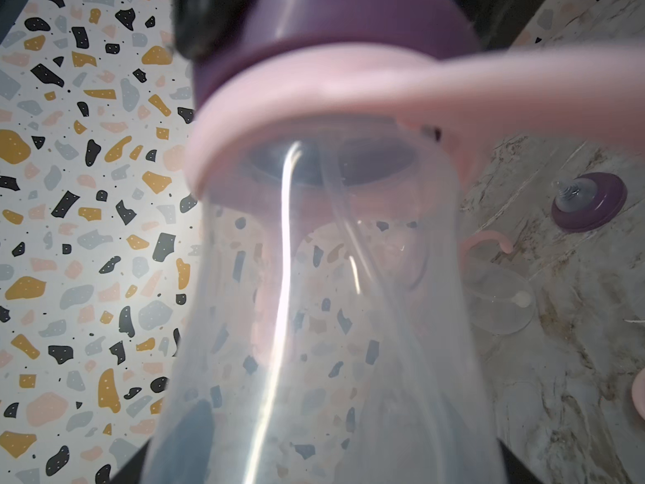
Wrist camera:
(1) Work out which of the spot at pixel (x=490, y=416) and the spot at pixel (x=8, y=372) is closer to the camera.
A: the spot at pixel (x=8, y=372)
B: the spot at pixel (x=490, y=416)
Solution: B
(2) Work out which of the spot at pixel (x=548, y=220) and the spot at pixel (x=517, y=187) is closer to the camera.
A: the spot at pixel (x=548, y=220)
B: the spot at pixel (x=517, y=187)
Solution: A
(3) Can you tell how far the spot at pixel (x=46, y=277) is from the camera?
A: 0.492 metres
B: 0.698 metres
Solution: A
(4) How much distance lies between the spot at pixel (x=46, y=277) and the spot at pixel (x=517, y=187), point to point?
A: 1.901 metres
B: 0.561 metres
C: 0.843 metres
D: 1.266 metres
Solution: C
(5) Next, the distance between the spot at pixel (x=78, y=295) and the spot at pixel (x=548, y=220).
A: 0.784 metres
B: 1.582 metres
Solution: A
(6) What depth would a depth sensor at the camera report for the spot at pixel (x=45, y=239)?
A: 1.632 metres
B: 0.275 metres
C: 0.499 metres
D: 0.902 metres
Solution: C
